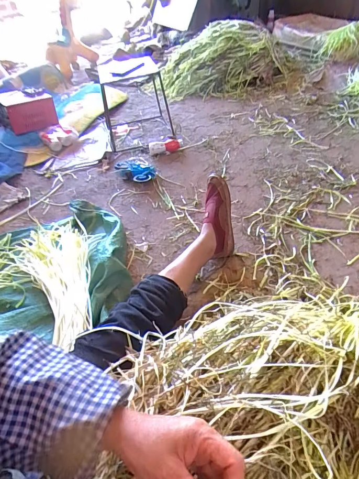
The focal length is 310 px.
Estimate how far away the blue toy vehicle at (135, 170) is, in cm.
124.1
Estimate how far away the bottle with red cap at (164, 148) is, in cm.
135.4
